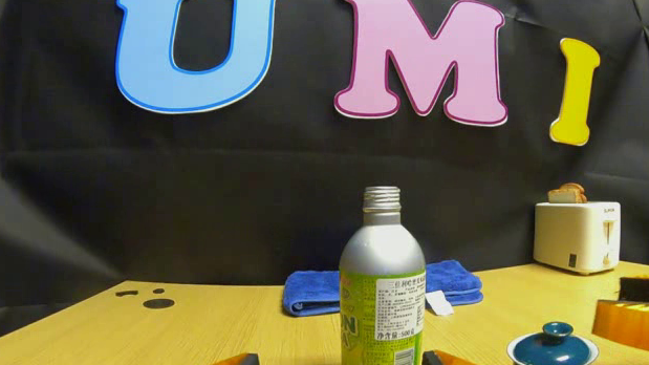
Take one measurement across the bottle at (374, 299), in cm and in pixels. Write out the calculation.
Actual size ~ 6.1 cm
Opposite edges: (340, 299), (424, 299)
Size in the image = 424 - 340 = 84 px
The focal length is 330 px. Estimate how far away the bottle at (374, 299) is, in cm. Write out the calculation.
Depth = focal length * actual size / size in the image = 330 * 6.1 / 84 = 24.0 cm
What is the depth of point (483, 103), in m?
0.587
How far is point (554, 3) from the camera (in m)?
0.593
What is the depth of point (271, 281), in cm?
58.6
